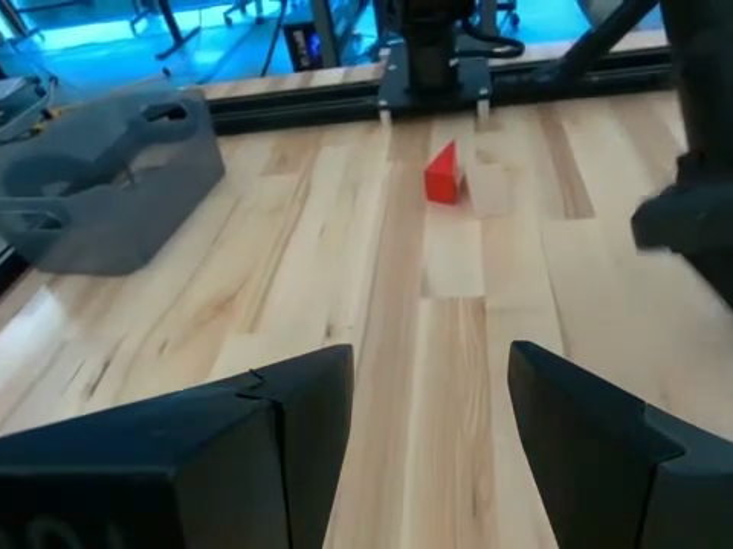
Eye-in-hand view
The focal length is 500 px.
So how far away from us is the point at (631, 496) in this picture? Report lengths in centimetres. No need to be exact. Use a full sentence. The point at (631, 496) sits 6 centimeters from the camera.
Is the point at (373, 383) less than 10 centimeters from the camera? no
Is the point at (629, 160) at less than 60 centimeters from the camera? yes
